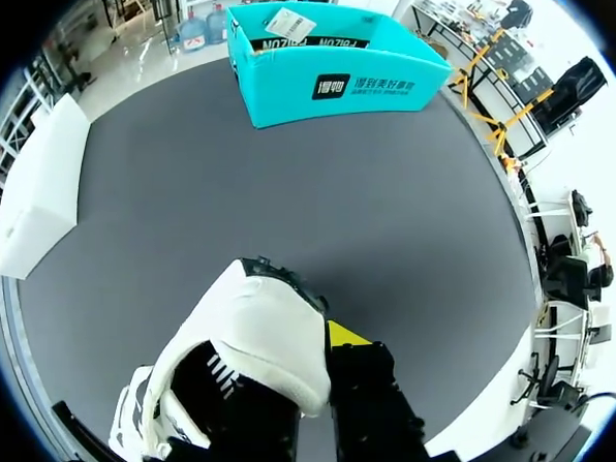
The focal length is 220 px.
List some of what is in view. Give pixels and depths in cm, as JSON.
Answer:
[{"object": "teal box", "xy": [334, 65], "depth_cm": 24.7}]

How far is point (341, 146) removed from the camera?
353mm

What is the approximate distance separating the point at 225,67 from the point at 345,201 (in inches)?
16.82

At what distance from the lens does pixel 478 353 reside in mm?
294

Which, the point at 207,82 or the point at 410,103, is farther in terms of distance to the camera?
the point at 410,103

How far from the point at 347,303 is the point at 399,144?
12.44 inches

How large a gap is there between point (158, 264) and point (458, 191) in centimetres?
56.6

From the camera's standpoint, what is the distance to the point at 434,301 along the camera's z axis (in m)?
0.308

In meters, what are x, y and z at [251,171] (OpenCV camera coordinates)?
(-0.086, -0.092, 0.316)

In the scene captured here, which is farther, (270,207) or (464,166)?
(464,166)

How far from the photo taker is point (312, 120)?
36.0 cm

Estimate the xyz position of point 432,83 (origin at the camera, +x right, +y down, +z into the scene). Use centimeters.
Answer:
(25.4, -31.7, 32.1)

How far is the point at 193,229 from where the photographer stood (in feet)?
0.920

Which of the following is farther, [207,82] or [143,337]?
[207,82]

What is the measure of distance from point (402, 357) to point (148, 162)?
537 millimetres

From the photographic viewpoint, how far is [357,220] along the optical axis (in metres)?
0.321

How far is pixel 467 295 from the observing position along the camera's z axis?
32.2 cm

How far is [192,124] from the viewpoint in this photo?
0.324 meters
